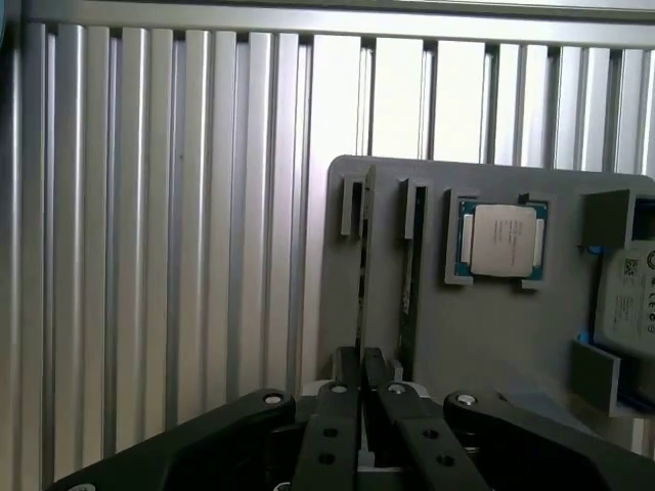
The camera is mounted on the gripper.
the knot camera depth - no knot visible
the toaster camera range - not in view
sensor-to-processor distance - 0.237 m
